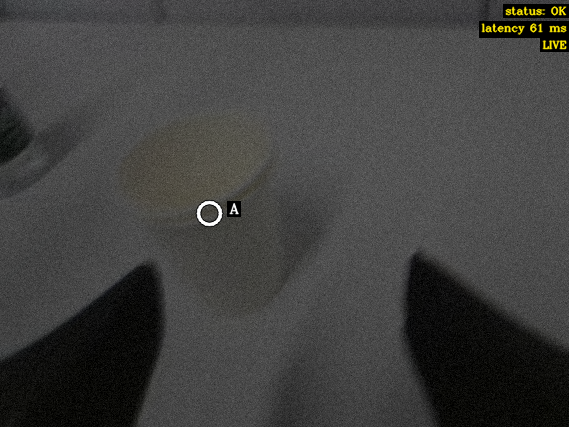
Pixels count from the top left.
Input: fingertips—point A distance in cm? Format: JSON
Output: {"answer_cm": 6.0}
